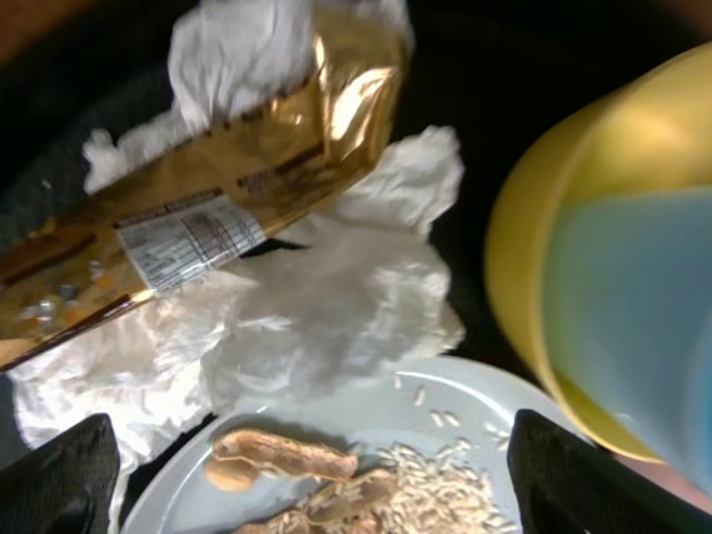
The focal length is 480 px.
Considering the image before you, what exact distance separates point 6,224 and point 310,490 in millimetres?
133

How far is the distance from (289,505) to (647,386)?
0.122 metres

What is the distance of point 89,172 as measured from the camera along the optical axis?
13.7 cm

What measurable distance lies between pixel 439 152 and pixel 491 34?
2.31 inches

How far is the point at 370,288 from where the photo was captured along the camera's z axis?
131mm

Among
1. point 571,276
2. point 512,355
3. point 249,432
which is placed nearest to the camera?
point 571,276

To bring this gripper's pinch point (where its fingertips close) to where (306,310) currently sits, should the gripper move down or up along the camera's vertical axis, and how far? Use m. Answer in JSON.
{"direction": "up", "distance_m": 0.022}

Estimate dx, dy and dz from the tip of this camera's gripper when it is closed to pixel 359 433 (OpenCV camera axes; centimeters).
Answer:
(1.0, 2.6, 8.0)

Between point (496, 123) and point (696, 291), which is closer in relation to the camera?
point (696, 291)

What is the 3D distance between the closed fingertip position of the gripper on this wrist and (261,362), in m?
0.041

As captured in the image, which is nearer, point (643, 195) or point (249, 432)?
point (643, 195)

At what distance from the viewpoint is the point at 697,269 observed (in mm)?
100

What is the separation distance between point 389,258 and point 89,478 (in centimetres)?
8.6

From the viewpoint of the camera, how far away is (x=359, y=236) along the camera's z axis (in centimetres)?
13.5

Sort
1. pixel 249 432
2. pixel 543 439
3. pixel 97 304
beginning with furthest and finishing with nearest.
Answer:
pixel 249 432, pixel 97 304, pixel 543 439

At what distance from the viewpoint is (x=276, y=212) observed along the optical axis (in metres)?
0.122

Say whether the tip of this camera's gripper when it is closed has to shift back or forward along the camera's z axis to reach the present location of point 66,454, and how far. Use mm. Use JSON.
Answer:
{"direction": "back", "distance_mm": 22}

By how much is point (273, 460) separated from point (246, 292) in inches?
2.68

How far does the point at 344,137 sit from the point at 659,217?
7.9 centimetres

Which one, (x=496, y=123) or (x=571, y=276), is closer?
(x=571, y=276)

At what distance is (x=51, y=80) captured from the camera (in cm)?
12.8

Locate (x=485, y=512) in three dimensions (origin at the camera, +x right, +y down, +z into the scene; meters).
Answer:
(0.051, 0.097, 0.194)

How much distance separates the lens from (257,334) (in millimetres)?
130

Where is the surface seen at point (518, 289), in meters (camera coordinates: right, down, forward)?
(0.046, 0.007, 0.142)

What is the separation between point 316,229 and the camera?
13.5 centimetres

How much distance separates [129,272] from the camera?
0.111 m

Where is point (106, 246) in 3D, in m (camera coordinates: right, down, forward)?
(-0.061, -0.005, 0.113)
